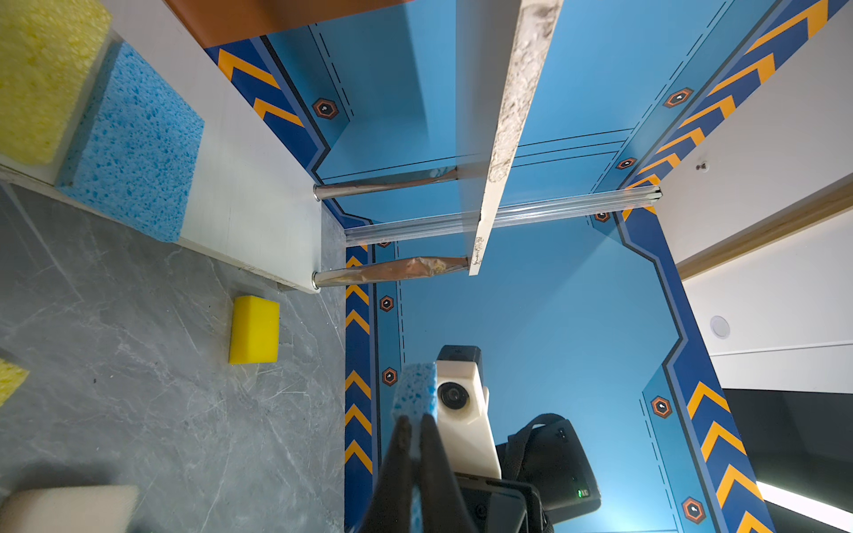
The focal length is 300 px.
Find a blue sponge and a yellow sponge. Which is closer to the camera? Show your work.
Blue sponge: at (125, 173), depth ≈ 21.3 cm
Yellow sponge: at (253, 326), depth ≈ 40.8 cm
Comparison: 21.3 < 40.8
Answer: blue sponge
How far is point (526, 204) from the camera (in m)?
0.916
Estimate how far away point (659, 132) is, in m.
0.674
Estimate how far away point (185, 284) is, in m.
0.338
